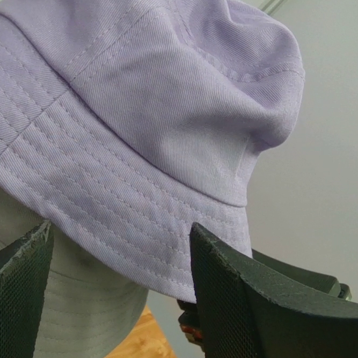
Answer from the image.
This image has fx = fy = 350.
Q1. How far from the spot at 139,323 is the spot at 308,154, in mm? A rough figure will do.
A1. 570 millimetres

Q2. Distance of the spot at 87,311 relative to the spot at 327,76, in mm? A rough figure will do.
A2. 822 millimetres

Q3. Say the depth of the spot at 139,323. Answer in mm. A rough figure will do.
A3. 866 millimetres

